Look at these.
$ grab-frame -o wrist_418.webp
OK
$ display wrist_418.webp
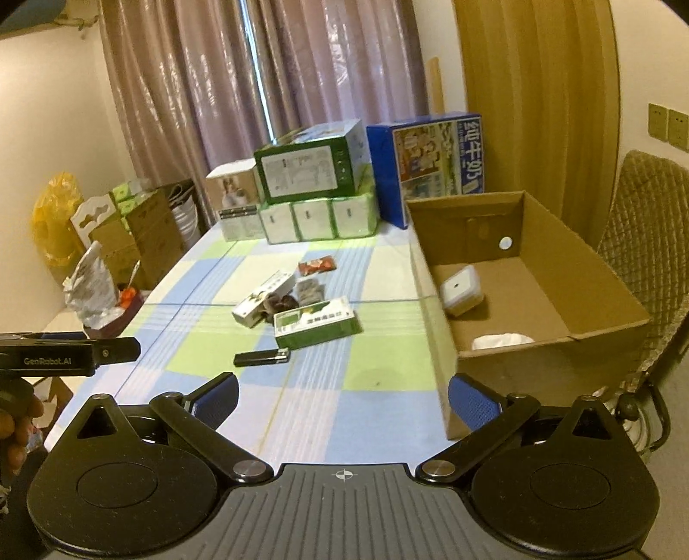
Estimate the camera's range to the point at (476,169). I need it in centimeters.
Approximately 70 cm
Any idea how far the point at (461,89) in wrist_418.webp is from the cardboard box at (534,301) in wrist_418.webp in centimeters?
Approximately 60 cm
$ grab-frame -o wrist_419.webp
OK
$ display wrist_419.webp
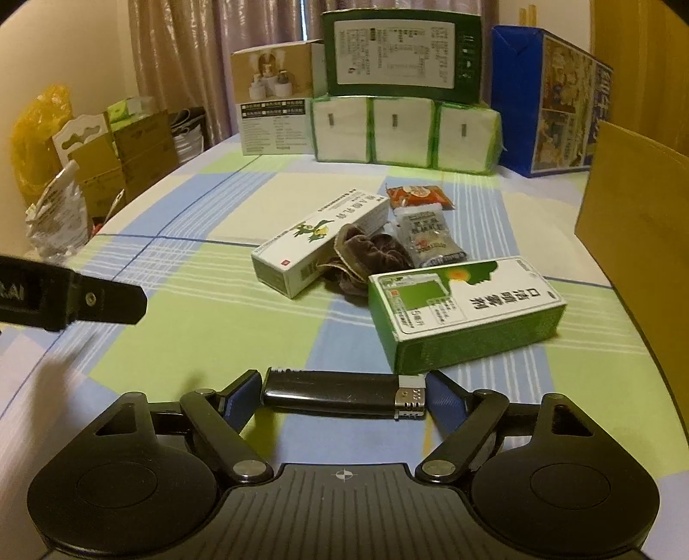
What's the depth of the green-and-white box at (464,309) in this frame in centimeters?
Approximately 16 cm
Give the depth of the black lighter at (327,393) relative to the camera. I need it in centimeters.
Approximately 15 cm
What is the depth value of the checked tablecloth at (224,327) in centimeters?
Approximately 20 cm
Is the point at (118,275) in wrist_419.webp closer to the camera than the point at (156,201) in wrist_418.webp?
Yep
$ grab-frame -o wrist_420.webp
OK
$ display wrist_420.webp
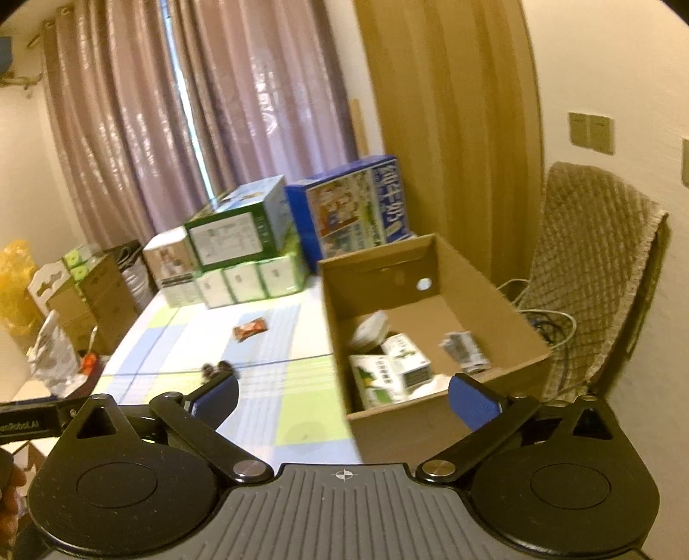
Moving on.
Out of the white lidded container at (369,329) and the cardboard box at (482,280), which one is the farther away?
The white lidded container
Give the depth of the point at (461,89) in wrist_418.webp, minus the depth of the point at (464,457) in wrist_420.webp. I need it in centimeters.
61 cm
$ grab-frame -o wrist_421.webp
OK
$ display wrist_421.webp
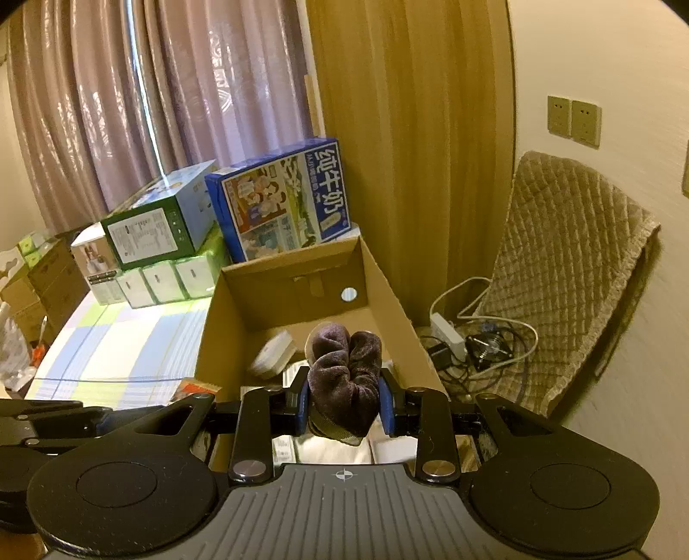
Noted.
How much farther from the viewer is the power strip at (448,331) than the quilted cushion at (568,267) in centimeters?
Approximately 26 cm
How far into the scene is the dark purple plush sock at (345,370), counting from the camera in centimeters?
Approximately 12 cm
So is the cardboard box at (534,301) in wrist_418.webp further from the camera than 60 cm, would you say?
Nope
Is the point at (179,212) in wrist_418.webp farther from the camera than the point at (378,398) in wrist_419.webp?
Yep
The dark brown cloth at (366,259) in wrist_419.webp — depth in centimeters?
Approximately 20 cm
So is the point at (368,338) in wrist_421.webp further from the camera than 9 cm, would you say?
Yep
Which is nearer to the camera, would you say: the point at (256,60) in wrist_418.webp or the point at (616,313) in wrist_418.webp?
The point at (616,313) in wrist_418.webp
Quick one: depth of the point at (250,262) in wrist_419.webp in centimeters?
Approximately 26 cm
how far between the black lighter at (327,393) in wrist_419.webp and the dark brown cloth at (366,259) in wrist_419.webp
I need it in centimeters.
Approximately 9 cm
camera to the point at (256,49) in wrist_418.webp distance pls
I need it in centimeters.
Approximately 121 cm
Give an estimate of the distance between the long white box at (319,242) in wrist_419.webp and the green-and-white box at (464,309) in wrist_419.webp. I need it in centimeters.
Approximately 11 cm
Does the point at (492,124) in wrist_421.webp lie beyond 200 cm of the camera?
Nope
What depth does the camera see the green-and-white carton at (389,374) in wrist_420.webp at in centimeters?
Approximately 42 cm
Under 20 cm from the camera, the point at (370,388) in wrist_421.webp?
Yep
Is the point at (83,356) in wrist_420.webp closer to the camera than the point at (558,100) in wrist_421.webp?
Nope
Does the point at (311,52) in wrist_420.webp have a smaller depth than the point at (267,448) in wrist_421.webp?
Nope
